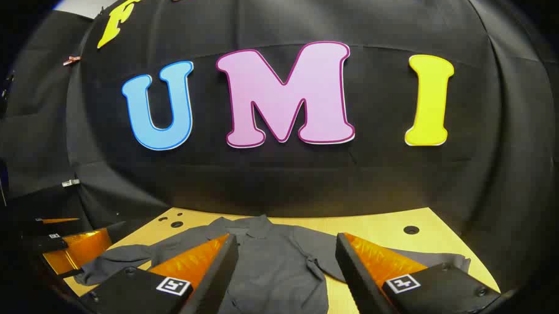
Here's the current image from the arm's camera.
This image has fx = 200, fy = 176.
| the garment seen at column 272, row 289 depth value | 12.7 inches. |
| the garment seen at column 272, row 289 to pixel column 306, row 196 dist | 14.0 inches. |
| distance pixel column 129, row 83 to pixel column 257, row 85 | 18.7 inches. |
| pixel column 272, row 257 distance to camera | 17.0 inches. |
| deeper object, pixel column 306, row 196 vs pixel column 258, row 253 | Pixel column 306, row 196. |
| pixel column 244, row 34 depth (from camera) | 17.0 inches. |
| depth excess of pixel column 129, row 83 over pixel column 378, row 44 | 4.1 inches. |
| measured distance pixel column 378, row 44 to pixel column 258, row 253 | 27.5 inches. |
